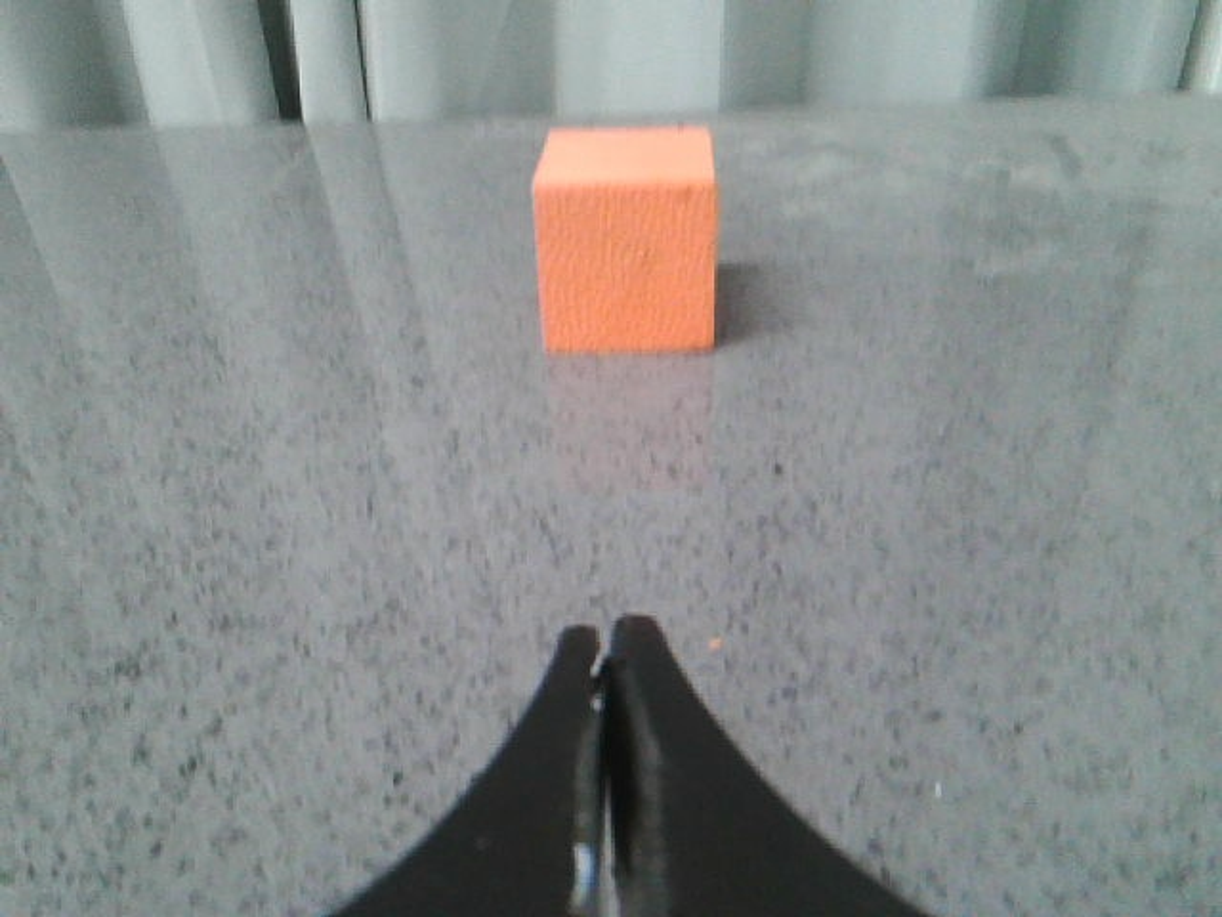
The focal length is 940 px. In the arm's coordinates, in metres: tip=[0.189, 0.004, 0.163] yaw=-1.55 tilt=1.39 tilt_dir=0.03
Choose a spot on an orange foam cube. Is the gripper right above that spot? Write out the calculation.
Orange foam cube: at (625, 195)
Going straight down, the gripper lands: below the image
Error right in the image ≈ 0.002 m
Error up in the image ≈ 0.213 m
Image right, in the arm's axes = (cos(yaw), sin(yaw)) = (cos(-1.55), sin(-1.55)) = (0.021, -1.000)
Image up, in the arm's axes = (-sin(yaw), cos(yaw)) = (1.000, 0.021)
Move = error right * image right + error up * image up = 0.002 * (0.021, -1.000) + 0.213 * (1.000, 0.021) = (0.213, 0.002) m
New position = tip + move = (0.189, 0.004) + (0.213, 0.002) = (0.402, 0.006) m
Length of the move = sqrt(0.213^2 + 0.002^2) = 0.213 m
Lined up (within 0.02 m)? 0.213 >= 0.02, so no
